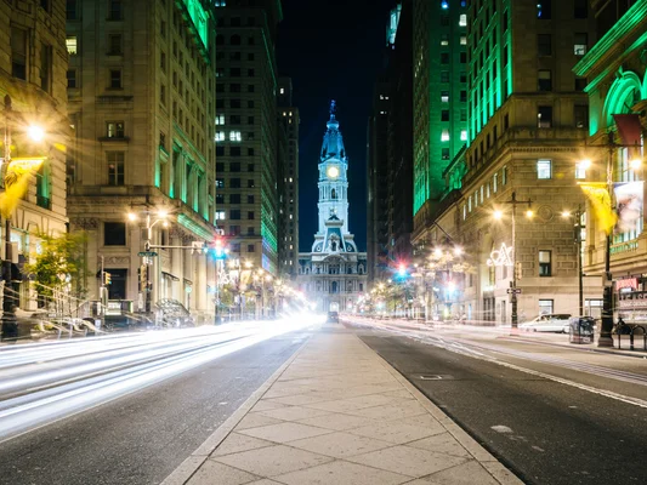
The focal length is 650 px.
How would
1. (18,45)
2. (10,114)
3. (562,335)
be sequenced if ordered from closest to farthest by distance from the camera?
(10,114)
(18,45)
(562,335)

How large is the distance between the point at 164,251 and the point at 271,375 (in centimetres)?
5493

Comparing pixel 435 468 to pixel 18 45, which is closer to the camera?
pixel 435 468

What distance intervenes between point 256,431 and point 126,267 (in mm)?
57510

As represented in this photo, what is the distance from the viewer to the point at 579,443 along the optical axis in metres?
8.11

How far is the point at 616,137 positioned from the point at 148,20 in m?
45.6

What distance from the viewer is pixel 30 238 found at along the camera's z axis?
39.9 m

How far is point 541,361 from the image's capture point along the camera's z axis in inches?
859

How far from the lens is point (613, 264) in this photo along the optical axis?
41.5 metres

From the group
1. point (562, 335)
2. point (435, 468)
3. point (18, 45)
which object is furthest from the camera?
point (562, 335)

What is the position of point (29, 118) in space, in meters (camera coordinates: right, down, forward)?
(-17.16, -7.27, 38.08)

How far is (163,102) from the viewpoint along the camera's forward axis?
69047 mm

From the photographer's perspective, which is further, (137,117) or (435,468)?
(137,117)

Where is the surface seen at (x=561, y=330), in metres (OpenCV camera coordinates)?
(18.17, 6.73, 49.83)

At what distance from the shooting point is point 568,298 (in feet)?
193

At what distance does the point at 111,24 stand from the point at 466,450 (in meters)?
66.3

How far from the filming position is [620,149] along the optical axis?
4105cm

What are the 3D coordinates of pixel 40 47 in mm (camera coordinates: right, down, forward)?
(-17528, -12071, 40390)

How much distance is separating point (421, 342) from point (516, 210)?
94.0 feet

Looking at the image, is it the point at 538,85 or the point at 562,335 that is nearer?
the point at 562,335

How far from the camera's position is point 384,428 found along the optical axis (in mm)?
8469

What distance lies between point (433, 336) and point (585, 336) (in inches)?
479

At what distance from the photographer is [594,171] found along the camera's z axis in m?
49.4
